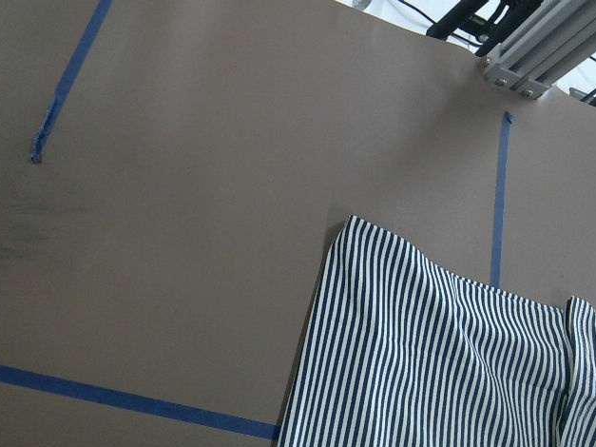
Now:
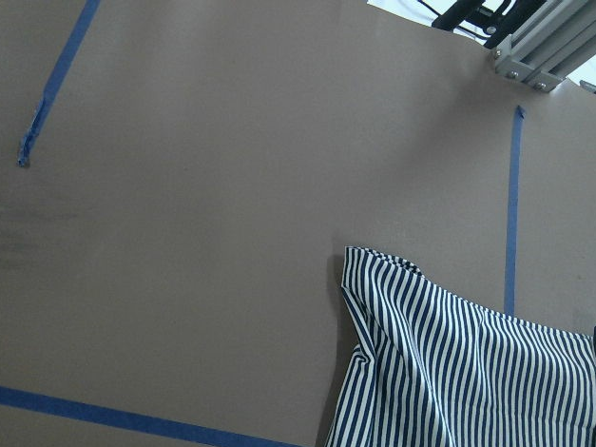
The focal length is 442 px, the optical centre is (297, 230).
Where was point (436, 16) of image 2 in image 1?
[431, 24]
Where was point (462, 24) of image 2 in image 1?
[456, 31]
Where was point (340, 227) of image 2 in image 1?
[334, 224]
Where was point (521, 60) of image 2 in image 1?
[509, 68]
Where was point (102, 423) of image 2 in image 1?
[106, 404]
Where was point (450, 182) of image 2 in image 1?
[439, 183]
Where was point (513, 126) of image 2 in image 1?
[501, 131]
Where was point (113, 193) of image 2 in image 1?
[119, 189]
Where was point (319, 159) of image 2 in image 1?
[315, 159]
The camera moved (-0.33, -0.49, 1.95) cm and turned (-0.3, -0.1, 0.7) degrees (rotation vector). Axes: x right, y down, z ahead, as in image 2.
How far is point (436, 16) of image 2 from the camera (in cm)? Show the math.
In image 1: (431, 24)
Lens distortion: small
Without the rotation = (431, 24) rotated by (0.3, 0.1, -0.7) degrees = (430, 19)
Disparity in x = 430 − 436 = -6 px, too small to triangulate
Depth ≈ 59.3 cm
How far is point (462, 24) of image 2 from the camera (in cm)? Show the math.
In image 1: (456, 31)
Lens distortion: small
Without the rotation = (456, 31) rotated by (0.3, 0.1, -0.7) degrees = (455, 26)
Disparity in x = 455 − 462 = -7 px, too small to triangulate
Depth ≈ 56.4 cm
